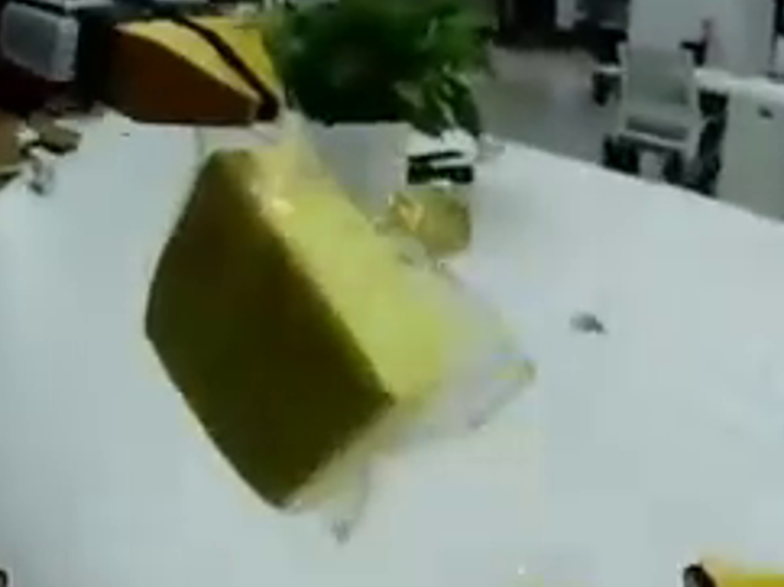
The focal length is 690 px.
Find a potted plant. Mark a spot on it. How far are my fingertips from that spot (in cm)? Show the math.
Where the fingertips would meet: at (400, 559), depth ≈ 12.8 cm
Potted plant: at (377, 63), depth ≈ 86.1 cm
Ahead = object depth - fingertip depth = 86.1 - 12.8 = 73.3 cm
Right of the fingertips ≈ 3.3 cm
Down from the fingertips ≈ -33.7 cm
Distance = √(ahead² + right² + down²) = √(73.3² + 3.3² + (-33.7)²) = 80.7 cm
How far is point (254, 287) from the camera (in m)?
0.18
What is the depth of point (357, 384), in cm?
16.7
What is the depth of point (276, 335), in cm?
18.2
